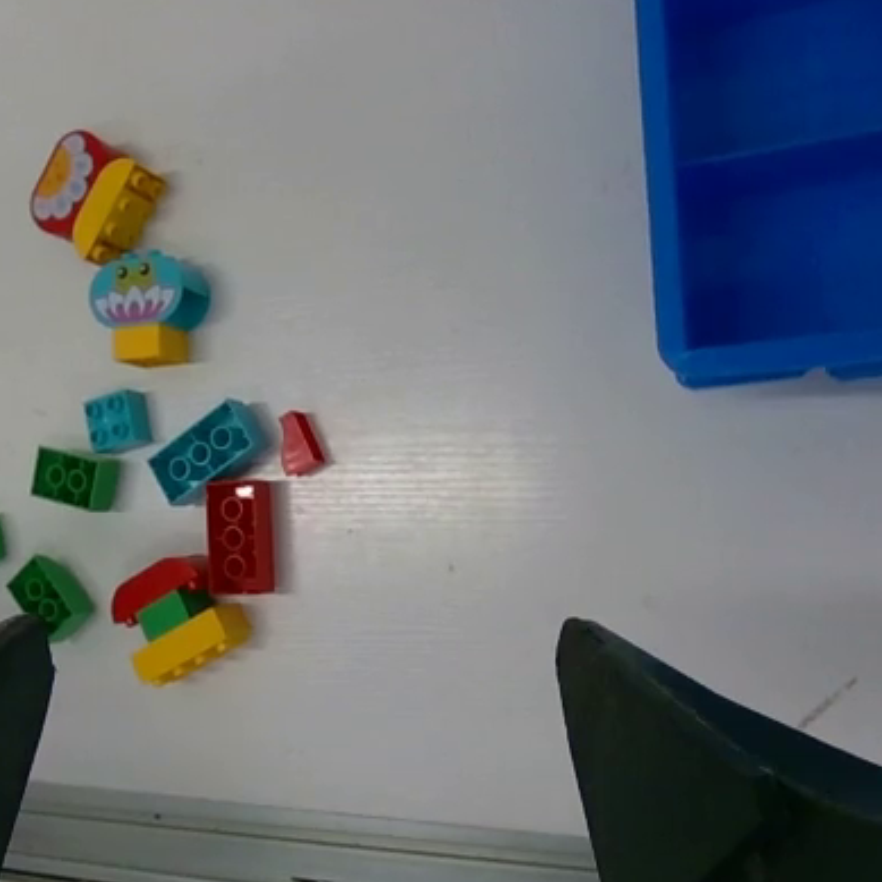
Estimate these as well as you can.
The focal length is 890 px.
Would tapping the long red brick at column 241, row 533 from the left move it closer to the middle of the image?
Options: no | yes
yes
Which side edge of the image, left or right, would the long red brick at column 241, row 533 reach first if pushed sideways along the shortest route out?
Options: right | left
left
